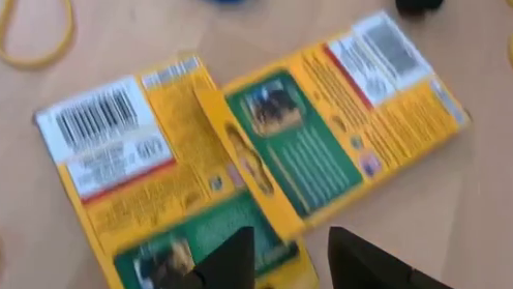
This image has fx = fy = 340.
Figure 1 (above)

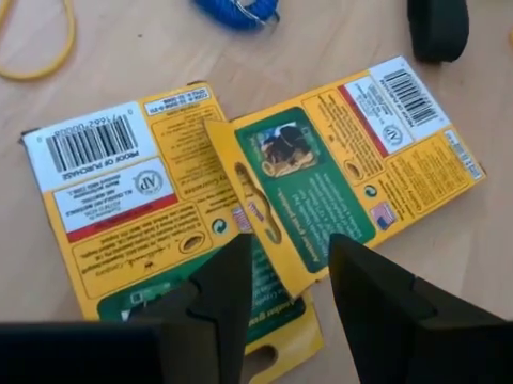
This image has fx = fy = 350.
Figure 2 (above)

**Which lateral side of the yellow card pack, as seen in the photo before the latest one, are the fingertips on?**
Right

